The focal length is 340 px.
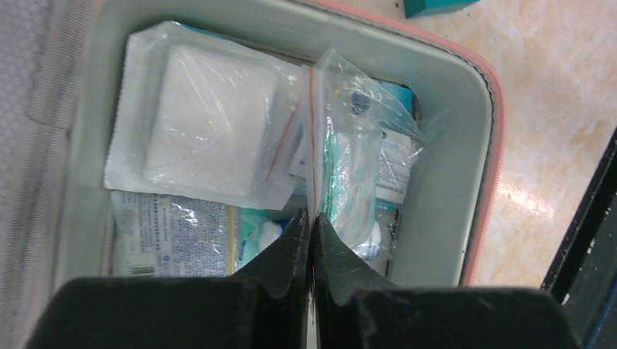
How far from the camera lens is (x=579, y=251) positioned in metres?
0.36

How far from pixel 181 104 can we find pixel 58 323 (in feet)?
0.56

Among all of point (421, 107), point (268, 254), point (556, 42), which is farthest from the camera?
point (556, 42)

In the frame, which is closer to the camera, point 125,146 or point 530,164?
point 125,146

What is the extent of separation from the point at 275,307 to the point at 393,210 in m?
0.23

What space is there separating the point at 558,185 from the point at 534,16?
0.545 ft

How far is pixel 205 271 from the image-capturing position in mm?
217

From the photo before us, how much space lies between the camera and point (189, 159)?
0.629ft

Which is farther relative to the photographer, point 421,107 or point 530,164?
point 530,164

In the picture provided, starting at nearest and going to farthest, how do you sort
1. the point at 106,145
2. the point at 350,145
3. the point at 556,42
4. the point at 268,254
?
the point at 268,254
the point at 106,145
the point at 350,145
the point at 556,42

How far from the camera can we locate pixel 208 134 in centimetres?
19.3

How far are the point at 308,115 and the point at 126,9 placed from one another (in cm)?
10.6

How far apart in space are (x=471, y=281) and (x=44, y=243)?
0.23 meters

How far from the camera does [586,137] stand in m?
0.34

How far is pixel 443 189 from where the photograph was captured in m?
0.23

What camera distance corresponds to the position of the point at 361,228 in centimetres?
23.0

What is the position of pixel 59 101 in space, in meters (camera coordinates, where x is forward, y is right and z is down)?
(0.128, -0.095, -0.028)

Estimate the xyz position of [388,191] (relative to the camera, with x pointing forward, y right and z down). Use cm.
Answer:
(24.9, 5.8, 1.2)

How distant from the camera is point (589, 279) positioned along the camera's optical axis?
1.210ft

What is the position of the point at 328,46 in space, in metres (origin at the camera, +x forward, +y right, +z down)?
(0.199, 0.012, -0.075)

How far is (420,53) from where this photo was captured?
18.7 centimetres

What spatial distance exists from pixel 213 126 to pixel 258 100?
0.03m

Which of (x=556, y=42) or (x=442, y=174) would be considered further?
(x=556, y=42)
